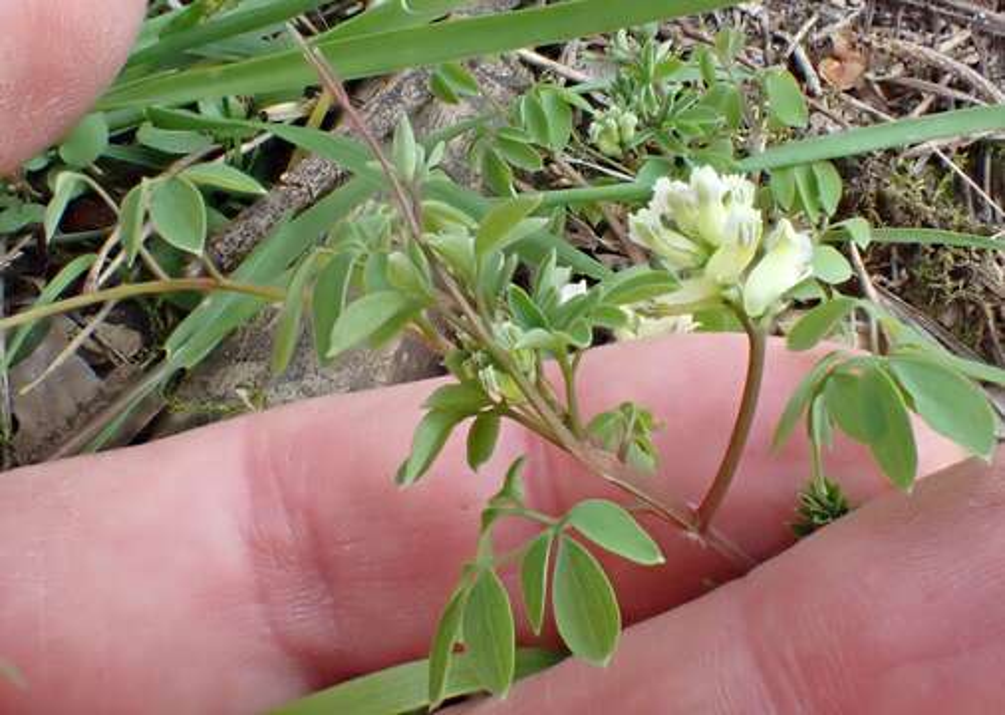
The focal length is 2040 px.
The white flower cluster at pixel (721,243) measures 0.4 inches across.
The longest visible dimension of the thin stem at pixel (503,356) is 1.8 inches.
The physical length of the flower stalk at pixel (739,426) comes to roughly 0.6 inches.
